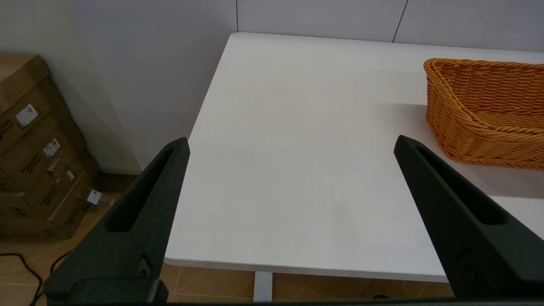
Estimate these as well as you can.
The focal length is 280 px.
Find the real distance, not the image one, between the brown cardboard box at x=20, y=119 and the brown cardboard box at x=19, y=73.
Roughly 0.122 m.
